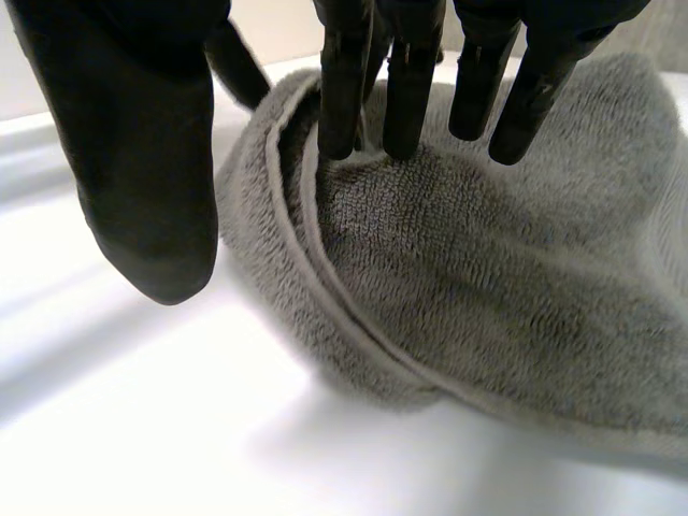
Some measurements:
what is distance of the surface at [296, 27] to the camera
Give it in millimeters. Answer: About 825 millimeters from the camera.
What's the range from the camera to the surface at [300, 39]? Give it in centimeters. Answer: Approximately 84.6 centimeters.
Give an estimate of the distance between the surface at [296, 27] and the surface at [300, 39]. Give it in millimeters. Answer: My estimate is 26 millimeters.
